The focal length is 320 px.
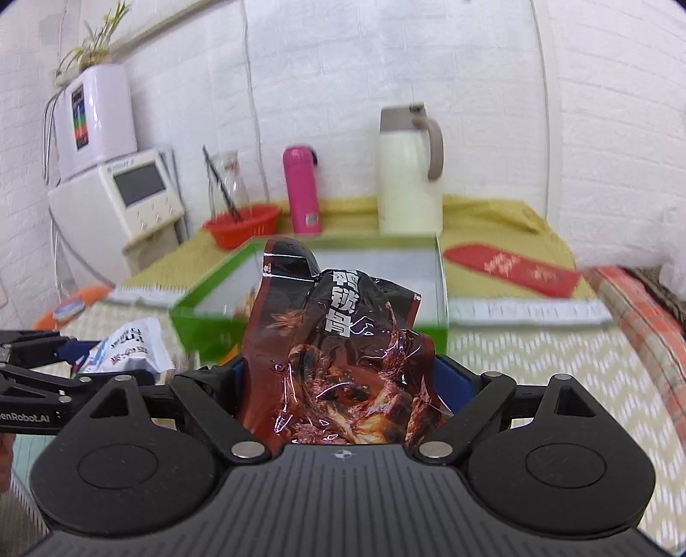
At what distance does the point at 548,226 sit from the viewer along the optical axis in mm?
603

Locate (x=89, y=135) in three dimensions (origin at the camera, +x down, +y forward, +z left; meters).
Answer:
(-0.373, 0.568, 0.662)

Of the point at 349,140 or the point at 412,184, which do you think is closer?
the point at 412,184

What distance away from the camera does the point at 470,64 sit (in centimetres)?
51.9

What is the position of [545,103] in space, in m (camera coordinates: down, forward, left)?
(-0.373, 0.508, -0.427)

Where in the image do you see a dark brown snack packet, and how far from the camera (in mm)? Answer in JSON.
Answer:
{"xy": [339, 368], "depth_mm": 124}

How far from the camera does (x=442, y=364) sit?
0.390ft

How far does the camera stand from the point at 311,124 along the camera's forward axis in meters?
0.667

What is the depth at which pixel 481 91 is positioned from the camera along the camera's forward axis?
1.773 ft

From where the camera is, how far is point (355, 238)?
44.3 centimetres

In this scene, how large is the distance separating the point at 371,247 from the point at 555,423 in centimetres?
39.4

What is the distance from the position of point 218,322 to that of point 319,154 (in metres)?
0.527

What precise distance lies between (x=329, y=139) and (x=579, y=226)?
0.619 metres

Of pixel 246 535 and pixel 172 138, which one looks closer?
pixel 246 535

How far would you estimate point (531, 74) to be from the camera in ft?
1.596

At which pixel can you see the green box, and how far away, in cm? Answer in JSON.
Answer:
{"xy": [210, 325], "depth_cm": 29.3}

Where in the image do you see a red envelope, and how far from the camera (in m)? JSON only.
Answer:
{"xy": [510, 268], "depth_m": 0.447}

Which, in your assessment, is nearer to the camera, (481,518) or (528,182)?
(481,518)

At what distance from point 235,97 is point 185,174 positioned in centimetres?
27.3

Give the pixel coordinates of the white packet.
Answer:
(129, 347)

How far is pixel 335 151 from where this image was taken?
0.682 m
